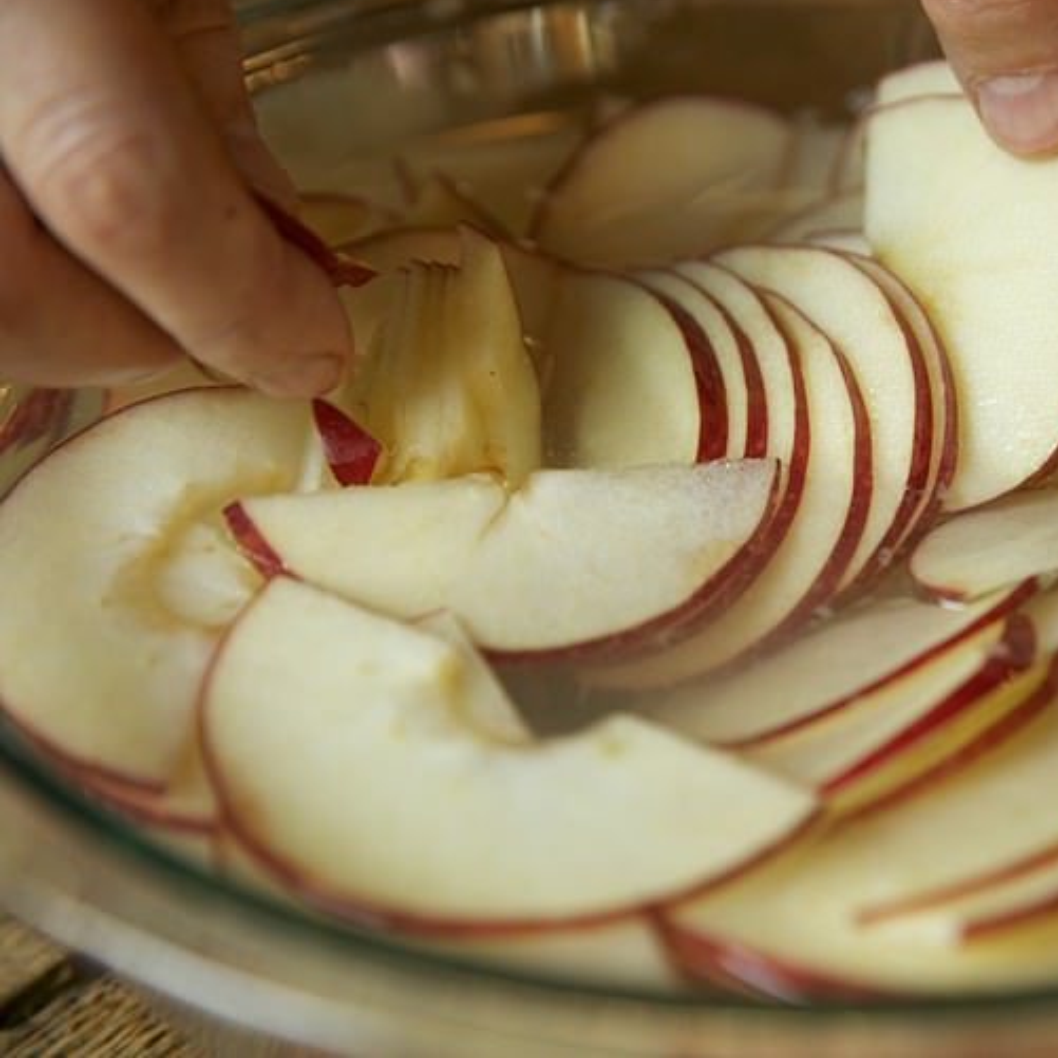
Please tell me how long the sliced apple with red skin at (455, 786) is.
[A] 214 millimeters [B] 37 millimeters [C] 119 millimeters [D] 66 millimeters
D
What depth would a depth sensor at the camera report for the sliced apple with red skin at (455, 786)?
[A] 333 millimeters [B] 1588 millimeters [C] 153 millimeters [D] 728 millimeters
A
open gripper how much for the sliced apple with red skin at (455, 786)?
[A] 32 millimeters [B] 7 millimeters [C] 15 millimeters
A
